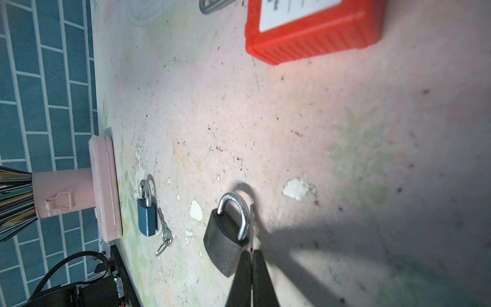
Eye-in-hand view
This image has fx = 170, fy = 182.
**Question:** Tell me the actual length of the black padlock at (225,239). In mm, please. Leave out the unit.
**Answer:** 49

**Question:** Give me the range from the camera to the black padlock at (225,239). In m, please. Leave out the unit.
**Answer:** 0.106

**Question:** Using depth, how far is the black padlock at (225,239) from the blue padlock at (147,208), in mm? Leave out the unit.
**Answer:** 148

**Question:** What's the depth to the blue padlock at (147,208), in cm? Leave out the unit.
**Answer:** 20.7

